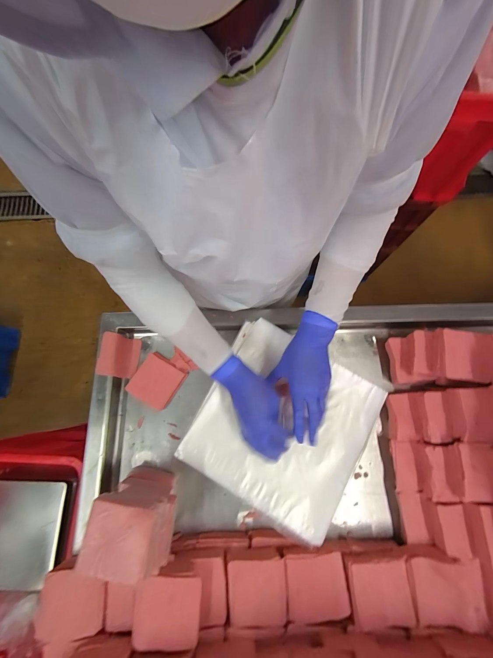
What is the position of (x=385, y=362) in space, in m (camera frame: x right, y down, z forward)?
(0.302, 0.072, 0.566)

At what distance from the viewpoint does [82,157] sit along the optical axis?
193 mm

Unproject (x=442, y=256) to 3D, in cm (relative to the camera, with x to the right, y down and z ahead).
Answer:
(128.9, -47.7, 171.1)

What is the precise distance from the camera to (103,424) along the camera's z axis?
1.622 feet

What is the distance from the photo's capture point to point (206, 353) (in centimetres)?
39.4

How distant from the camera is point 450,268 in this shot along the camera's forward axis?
1673mm

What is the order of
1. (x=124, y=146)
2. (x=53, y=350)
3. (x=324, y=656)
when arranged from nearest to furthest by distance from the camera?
(x=124, y=146)
(x=324, y=656)
(x=53, y=350)

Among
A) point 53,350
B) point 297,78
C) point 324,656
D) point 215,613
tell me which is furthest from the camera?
point 53,350

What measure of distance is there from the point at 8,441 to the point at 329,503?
767 mm

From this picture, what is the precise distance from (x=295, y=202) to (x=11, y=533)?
0.946 m

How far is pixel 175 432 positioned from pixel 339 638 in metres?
0.415

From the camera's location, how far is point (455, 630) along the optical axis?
1.351 ft

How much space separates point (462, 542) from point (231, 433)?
425 mm

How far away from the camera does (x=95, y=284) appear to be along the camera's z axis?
5.663ft

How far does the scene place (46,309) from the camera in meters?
1.487

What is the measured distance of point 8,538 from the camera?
0.621 meters

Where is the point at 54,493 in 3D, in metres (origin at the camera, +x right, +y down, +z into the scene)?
(-0.478, 0.407, 0.646)

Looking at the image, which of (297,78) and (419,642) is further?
(419,642)

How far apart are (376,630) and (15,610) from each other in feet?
2.402

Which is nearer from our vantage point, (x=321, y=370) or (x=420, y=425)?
(x=321, y=370)

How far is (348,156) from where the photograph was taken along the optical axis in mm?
189

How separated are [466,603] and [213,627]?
1.321 ft

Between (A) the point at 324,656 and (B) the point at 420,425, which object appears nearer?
(A) the point at 324,656
